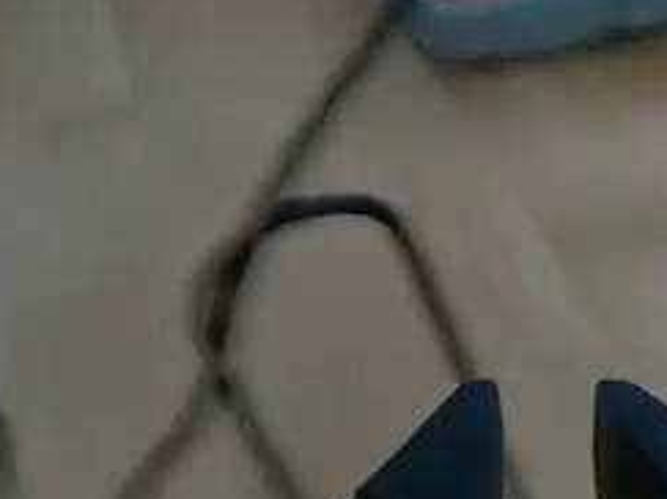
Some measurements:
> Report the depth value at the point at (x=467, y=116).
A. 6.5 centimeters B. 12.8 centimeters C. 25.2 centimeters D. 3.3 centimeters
C
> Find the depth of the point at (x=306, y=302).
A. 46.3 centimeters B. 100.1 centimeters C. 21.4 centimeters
C
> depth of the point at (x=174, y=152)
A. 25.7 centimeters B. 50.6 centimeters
A
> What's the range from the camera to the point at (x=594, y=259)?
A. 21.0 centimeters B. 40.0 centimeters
A
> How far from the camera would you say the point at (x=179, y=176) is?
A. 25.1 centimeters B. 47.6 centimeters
A
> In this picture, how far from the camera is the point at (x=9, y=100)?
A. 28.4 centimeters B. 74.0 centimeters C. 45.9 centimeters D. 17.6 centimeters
A
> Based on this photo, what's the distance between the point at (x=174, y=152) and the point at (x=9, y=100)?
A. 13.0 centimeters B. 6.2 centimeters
B
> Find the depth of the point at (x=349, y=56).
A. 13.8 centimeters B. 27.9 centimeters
B
